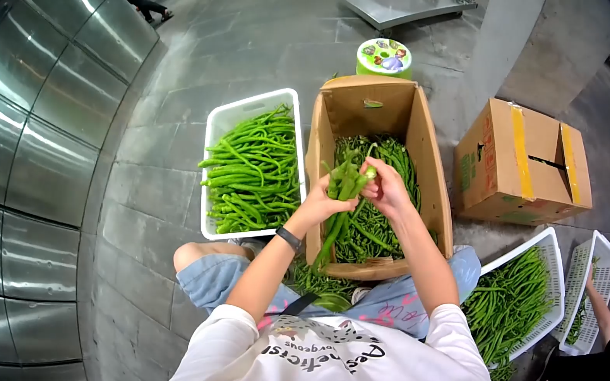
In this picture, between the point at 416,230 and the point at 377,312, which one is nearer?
the point at 416,230

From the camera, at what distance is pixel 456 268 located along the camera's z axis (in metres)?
0.459

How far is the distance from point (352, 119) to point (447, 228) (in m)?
0.537

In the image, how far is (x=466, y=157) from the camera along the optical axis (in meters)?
0.729

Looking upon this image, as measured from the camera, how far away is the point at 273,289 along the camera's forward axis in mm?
401

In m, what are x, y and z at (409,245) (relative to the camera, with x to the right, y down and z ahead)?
(0.184, 0.097, 0.384)

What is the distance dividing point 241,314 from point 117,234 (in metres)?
1.492

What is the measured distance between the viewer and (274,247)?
40.0 centimetres

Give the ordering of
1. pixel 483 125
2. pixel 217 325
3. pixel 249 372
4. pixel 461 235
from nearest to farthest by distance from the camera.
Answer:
pixel 249 372, pixel 217 325, pixel 483 125, pixel 461 235

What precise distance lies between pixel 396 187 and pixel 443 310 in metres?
0.233

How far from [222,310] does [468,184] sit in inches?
32.74

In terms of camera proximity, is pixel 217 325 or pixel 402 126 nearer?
pixel 217 325

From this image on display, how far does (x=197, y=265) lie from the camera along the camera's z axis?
1.701 ft

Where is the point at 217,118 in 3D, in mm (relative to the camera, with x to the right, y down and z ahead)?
(-370, -304, 928)

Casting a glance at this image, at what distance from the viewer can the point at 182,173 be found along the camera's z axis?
121.9cm

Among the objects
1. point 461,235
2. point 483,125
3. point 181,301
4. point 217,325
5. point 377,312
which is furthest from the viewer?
point 181,301

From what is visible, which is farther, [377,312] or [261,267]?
[377,312]

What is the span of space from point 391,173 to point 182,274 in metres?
0.524

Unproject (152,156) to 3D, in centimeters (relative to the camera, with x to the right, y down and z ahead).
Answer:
(-100.2, -22.8, 131.6)

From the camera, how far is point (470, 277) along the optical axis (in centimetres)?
44.6

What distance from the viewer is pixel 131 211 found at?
1252 millimetres

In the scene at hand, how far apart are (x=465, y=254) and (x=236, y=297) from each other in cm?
53.2

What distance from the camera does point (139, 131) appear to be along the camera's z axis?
4.740 ft
